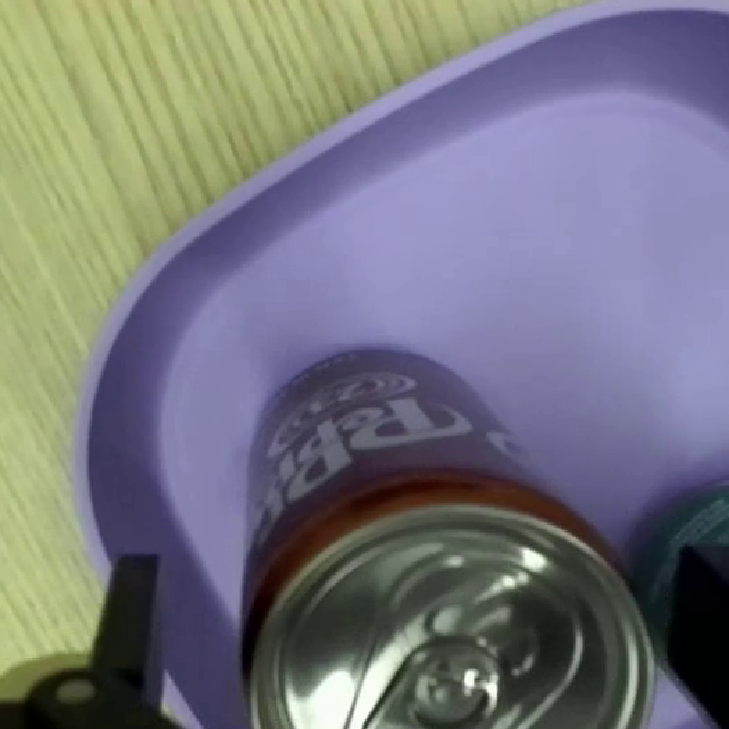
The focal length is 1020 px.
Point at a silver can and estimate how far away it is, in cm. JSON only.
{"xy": [451, 653], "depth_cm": 14.0}
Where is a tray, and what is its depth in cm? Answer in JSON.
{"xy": [631, 215], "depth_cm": 22.3}
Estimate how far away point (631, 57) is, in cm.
20.7
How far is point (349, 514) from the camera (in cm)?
14.3
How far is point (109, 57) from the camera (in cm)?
22.1
